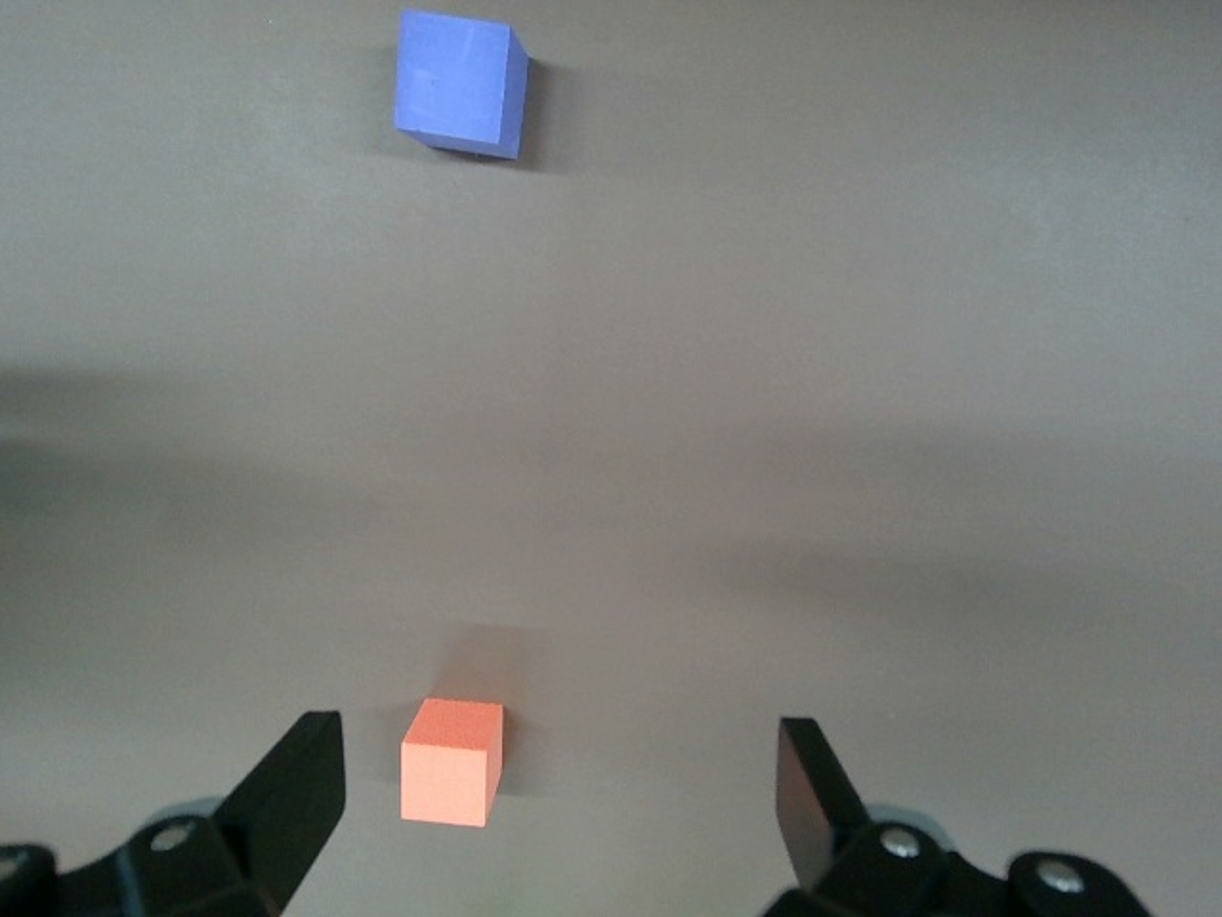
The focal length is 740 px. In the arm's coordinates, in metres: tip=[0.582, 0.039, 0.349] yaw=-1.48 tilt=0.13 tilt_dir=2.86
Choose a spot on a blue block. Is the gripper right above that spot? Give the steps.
Blue block: at (461, 94)
Spot straight below the gripper: (618, 431)
Offset right in the image ~ -0.079 m
Offset up in the image ~ 0.198 m
Image right, in the arm's axes = (cos(yaw), sin(yaw)) = (cos(-1.48), sin(-1.48)) = (0.091, -0.996)
Image up, in the arm's axes = (-sin(yaw), cos(yaw)) = (0.996, 0.091)
Move = offset right * image right + offset up * image up = -0.079 * (0.091, -0.996) + 0.198 * (0.996, 0.091) = (0.190, 0.097) m
New position = tip + move = (0.582, 0.039) + (0.190, 0.097) = (0.772, 0.136) m
Distance to move = sqrt(0.190**2 + 0.097**2) = 0.213 m
Lined up (within 0.02 m)? 0.213 >= 0.02, so no
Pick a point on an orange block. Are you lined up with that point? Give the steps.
Orange block: at (451, 744)
Spot straight below the gripper: (618, 431)
Offset right in the image ~ -0.118 m
Offset up in the image ~ -0.213 m
Image right, in the arm's axes = (cos(yaw), sin(yaw)) = (cos(-1.48), sin(-1.48)) = (0.091, -0.996)
Image up, in the arm's axes = (-sin(yaw), cos(yaw)) = (0.996, 0.091)
Move = offset right * image right + offset up * image up = -0.118 * (0.091, -0.996) + (-0.213) * (0.996, 0.091) = (-0.223, 0.098) m
New position = tip + move = (0.582, 0.039) + (-0.223, 0.098) = (0.359, 0.137) m
Distance to move = sqrt((-0.223)**2 + 0.098**2) = 0.244 m
Lined up (within 0.02 m)? 0.244 >= 0.02, so no
